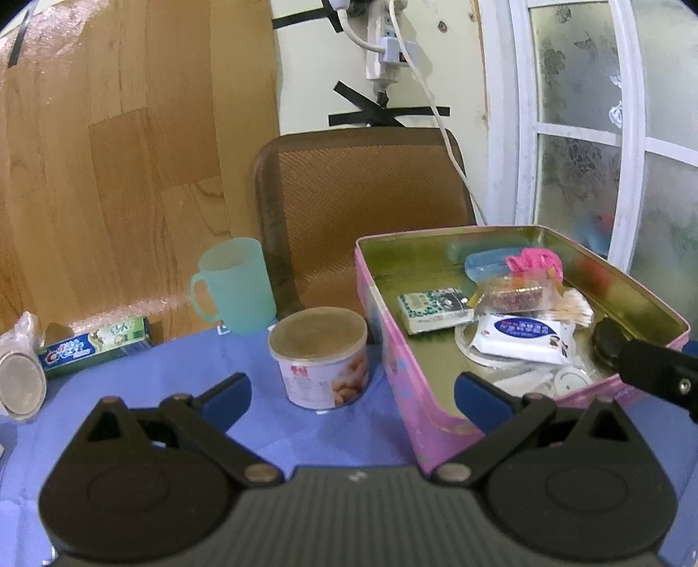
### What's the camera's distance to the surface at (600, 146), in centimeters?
That's 37.5 cm.

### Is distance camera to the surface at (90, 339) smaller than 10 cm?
No

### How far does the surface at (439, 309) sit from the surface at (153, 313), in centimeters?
37.6 cm

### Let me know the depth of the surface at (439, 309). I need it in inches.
Depth: 12.7 in.

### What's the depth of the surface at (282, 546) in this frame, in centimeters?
3.8 cm or so.

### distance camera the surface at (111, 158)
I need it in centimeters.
The depth is 29.3 cm.

